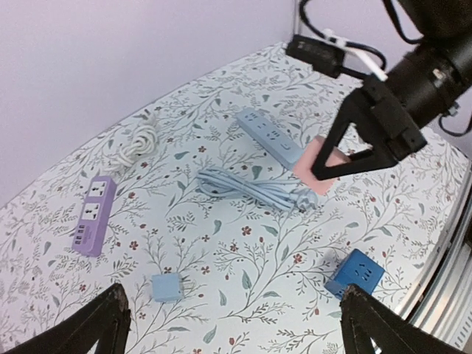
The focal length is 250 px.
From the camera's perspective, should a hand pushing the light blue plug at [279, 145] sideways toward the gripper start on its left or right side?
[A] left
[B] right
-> B
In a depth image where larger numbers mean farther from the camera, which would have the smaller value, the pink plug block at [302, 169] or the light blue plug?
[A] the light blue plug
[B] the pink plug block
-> B
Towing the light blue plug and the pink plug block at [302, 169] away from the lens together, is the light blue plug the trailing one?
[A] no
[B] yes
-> A
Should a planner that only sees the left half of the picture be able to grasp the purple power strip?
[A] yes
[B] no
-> A
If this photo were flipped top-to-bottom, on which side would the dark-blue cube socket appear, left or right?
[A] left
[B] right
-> B
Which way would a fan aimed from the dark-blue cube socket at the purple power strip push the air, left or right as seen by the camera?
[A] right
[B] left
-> B
